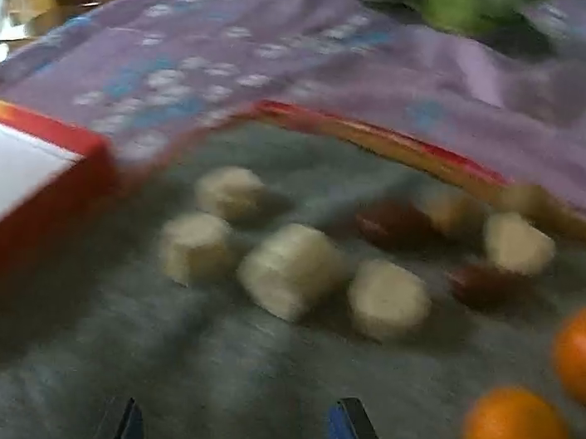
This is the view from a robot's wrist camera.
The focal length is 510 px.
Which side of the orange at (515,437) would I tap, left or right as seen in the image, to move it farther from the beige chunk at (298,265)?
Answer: left
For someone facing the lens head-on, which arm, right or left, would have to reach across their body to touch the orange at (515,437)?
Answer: right
